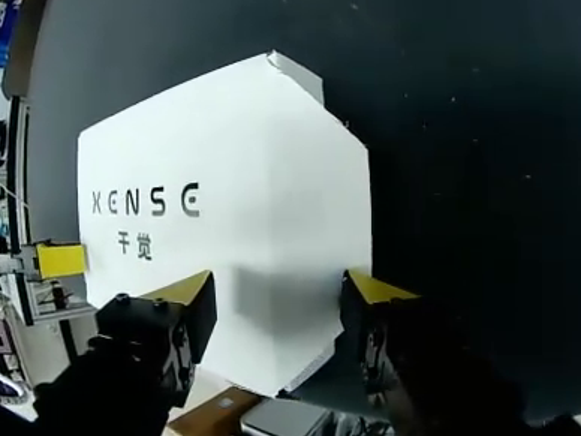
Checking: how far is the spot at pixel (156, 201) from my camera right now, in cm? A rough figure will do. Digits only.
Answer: 15
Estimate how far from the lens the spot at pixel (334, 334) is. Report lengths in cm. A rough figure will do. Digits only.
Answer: 12
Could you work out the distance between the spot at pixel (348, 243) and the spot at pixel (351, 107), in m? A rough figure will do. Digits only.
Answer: 0.06
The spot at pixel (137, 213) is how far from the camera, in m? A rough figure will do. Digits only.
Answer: 0.16
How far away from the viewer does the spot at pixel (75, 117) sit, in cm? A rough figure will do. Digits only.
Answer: 32
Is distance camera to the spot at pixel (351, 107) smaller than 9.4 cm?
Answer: no
